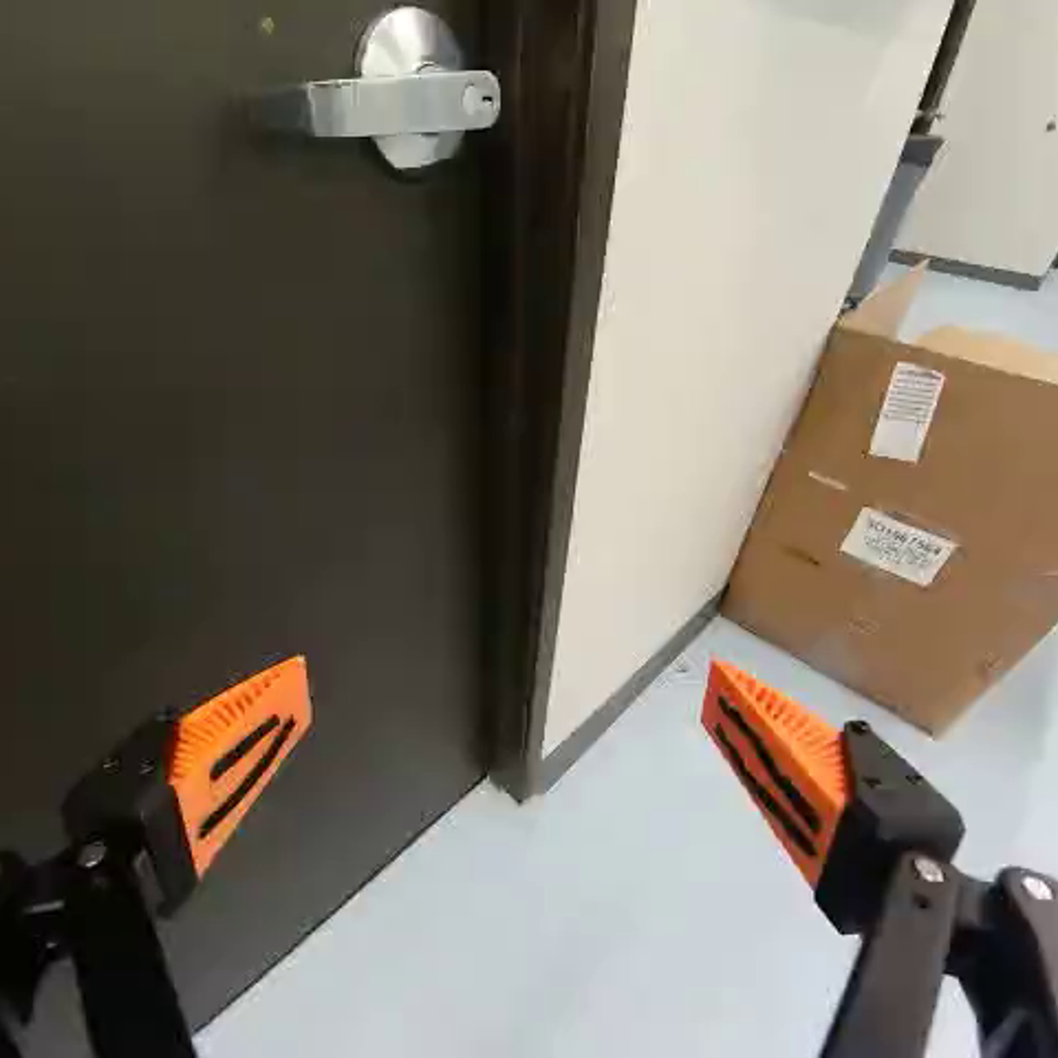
### Determine the length of the metal lever handle seen at [437, 100]. In cm, please.
Around 13.6 centimeters.

### depth of the metal lever handle seen at [437, 100]
In cm, please.
Around 27.8 centimeters.

